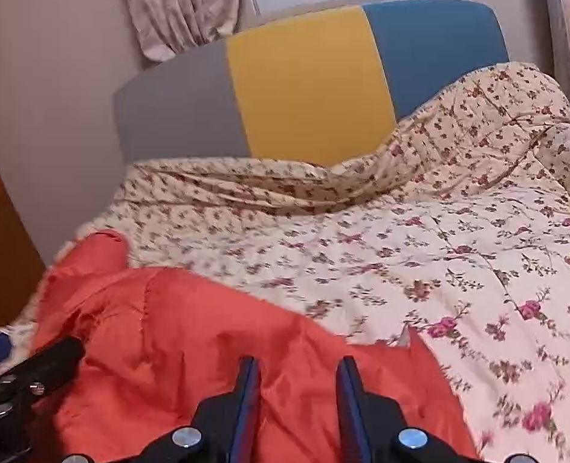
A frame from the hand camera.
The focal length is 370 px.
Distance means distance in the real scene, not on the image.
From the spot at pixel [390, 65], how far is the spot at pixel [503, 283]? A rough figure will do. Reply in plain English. My estimate is 73 centimetres.
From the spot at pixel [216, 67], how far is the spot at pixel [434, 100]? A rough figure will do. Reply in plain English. My estimate is 57 centimetres.
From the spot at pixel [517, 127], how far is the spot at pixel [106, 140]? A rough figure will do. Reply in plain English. My estimate is 140 centimetres.
